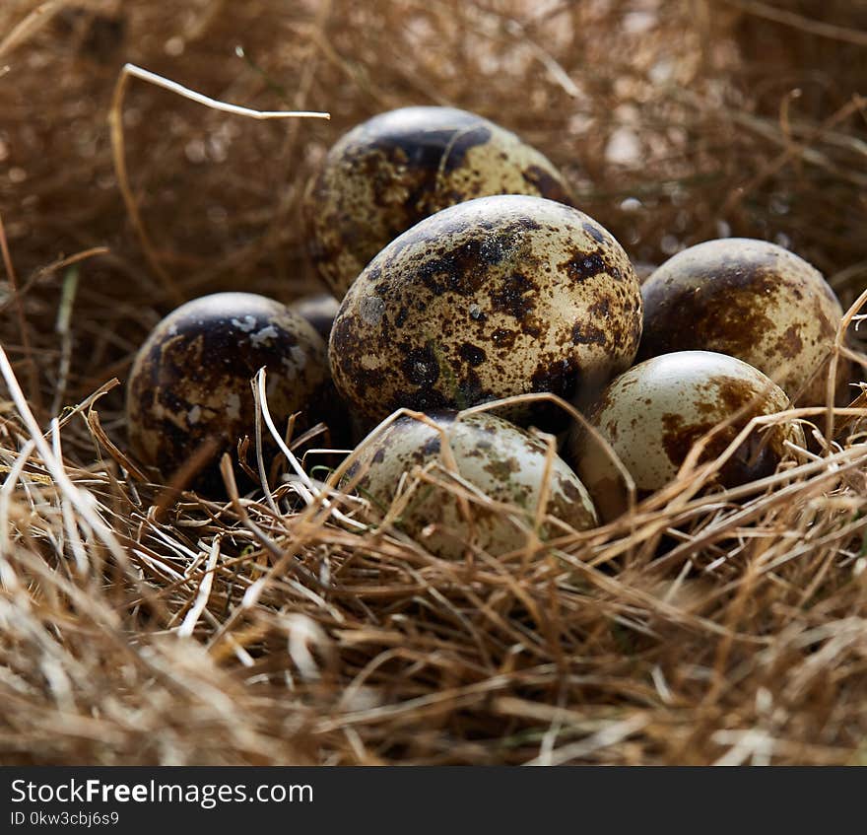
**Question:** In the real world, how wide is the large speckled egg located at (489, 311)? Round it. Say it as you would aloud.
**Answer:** two centimetres

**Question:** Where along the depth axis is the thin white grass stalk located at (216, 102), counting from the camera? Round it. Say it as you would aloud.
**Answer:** eighteen centimetres

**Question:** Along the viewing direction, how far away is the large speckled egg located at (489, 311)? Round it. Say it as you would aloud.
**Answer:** sixteen centimetres

